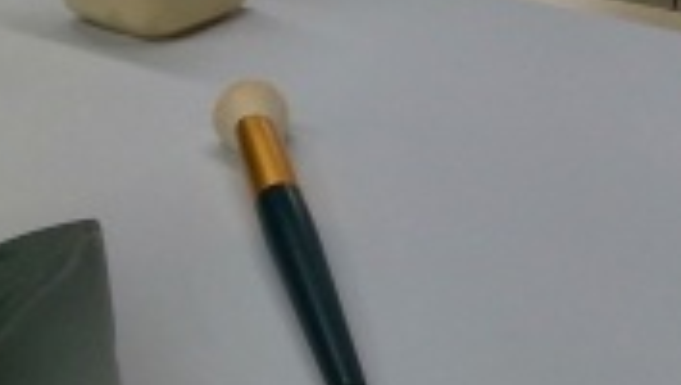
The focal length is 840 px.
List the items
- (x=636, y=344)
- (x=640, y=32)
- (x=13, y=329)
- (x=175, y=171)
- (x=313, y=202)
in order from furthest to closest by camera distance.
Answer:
(x=640, y=32)
(x=175, y=171)
(x=313, y=202)
(x=636, y=344)
(x=13, y=329)

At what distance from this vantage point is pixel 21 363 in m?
0.075

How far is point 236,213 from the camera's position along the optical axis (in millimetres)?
298

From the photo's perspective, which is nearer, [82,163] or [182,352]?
[182,352]

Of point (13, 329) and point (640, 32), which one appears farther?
point (640, 32)

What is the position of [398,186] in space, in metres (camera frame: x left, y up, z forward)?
(-0.022, 0.002, 0.309)

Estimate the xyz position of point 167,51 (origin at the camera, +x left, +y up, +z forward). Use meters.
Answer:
(0.085, 0.071, 0.435)

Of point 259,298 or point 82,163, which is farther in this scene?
point 82,163

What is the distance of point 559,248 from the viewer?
0.884ft

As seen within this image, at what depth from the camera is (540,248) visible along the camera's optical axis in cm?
27.0

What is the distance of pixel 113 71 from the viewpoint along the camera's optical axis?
416 millimetres

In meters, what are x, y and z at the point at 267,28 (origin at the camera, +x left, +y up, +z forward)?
(0.038, 0.089, 0.463)

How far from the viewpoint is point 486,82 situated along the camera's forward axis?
1.277 ft

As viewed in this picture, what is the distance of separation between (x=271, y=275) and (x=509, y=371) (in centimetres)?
8.3

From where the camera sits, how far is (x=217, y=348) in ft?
0.776

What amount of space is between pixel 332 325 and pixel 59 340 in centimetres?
14.9

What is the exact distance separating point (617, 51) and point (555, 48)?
0.032 metres

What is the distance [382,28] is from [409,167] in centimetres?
15.8

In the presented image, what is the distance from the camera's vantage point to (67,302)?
0.083 metres

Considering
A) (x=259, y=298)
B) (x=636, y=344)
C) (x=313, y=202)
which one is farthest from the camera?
(x=313, y=202)

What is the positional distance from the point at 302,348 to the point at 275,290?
29 mm

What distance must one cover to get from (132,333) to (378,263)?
0.076 m

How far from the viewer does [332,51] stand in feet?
1.411
